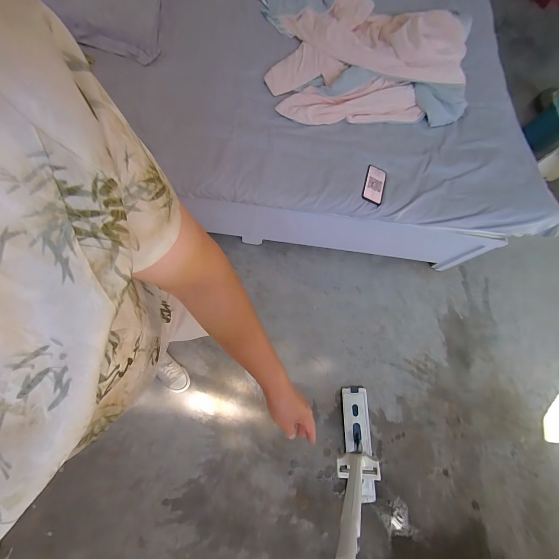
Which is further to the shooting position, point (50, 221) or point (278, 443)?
point (278, 443)

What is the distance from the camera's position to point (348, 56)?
118.0cm

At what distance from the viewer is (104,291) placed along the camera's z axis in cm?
16.9

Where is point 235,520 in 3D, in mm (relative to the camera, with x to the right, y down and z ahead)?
(-171, 927, 1083)

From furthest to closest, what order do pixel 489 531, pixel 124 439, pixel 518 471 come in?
pixel 518 471, pixel 489 531, pixel 124 439

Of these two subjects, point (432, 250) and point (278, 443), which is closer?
point (278, 443)

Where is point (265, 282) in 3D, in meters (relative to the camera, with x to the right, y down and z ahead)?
(-0.071, 0.014, 1.397)

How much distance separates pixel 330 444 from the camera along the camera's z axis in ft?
4.064

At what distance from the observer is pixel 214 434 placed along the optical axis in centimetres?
117.6

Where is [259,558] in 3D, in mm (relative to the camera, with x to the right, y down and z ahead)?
(-73, 1049, 1057)

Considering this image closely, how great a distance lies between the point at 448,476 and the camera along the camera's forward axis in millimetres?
1250

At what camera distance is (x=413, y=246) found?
1270mm

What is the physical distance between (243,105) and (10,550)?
5.892ft

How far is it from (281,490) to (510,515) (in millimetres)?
1053

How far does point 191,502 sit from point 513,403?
158.6cm

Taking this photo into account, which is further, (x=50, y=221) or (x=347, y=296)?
(x=347, y=296)

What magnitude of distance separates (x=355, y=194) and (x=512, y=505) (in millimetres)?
1587

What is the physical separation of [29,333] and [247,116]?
1134mm

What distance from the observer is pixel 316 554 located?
3.569 feet

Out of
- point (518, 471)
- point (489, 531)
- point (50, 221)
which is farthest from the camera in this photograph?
point (518, 471)

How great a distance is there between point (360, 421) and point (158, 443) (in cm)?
85.9

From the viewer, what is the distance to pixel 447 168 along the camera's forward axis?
44.87 inches

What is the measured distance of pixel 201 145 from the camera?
3.341 feet
